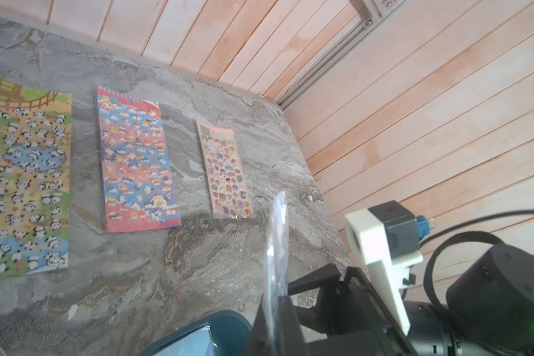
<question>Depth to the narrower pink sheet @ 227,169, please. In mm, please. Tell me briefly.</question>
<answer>From where the picture was taken, the narrower pink sheet @ 227,169 is about 504 mm away.</answer>
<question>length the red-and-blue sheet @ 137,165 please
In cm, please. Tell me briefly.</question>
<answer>Tip to tip, the red-and-blue sheet @ 137,165 measures about 21.3 cm.</answer>
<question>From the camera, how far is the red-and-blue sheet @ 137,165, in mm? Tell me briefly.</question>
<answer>In this image, the depth of the red-and-blue sheet @ 137,165 is roughly 372 mm.</answer>
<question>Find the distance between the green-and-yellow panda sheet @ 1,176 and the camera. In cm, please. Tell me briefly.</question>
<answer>The depth of the green-and-yellow panda sheet @ 1,176 is 26.0 cm.</answer>
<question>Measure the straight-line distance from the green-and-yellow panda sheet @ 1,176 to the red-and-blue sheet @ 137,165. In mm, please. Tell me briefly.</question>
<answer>The 3D distance between the green-and-yellow panda sheet @ 1,176 and the red-and-blue sheet @ 137,165 comes to 138 mm.</answer>
